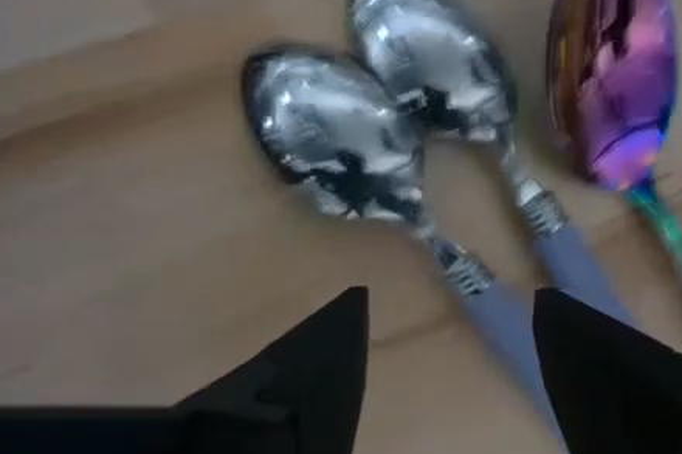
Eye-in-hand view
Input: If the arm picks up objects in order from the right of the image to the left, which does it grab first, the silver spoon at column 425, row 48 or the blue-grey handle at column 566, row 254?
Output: The blue-grey handle.
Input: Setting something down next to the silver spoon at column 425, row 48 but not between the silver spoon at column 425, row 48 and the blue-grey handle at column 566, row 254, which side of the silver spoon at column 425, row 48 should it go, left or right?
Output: Left.
